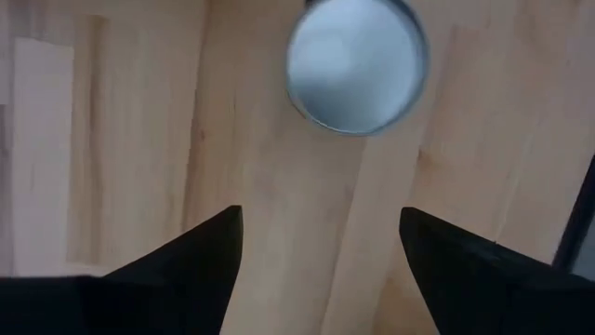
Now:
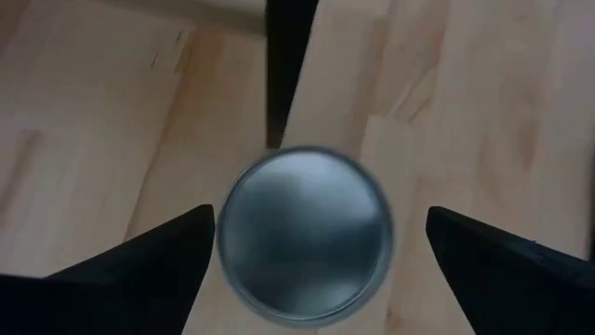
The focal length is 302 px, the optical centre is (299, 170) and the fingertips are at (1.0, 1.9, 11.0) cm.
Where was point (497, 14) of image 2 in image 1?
out of view
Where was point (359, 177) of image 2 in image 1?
[397, 12]
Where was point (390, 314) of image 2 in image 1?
[421, 155]
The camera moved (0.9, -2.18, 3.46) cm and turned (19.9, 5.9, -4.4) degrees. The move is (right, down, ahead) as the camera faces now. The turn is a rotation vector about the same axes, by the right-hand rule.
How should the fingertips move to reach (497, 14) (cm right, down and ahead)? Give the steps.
Same point in image 1: out of view, so can't triangulate
Depth by eye ≈ 25.5 cm
Right of the camera ≈ 17.0 cm
Down from the camera ≈ -13.3 cm
Offset = (right, down, depth) − fingertips = (17.0, -13.3, 25.5) − (1.0, 1.9, 11.0) = (16.0, -15.2, 14.5) cm
Between the fingers? no
